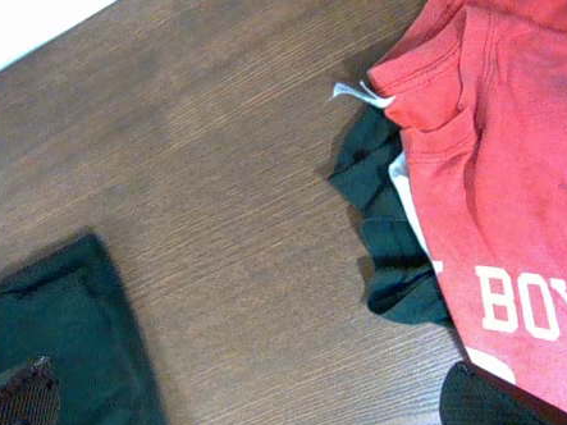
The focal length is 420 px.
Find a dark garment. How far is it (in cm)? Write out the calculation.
Location: (407, 300)
Edge pixels: (355, 123), (409, 322)
Apparent span = √((409 - 355)² + (322 - 123)²) = 206 px
Real span ≈ 14.8 cm
Distance = focal length × real span / apparent span = 420 × 14.8 / 206 = 30.2 cm
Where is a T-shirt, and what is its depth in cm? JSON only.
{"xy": [538, 204], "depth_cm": 26.4}
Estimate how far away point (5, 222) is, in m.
0.366
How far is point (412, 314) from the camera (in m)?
0.287
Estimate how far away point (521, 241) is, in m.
0.263
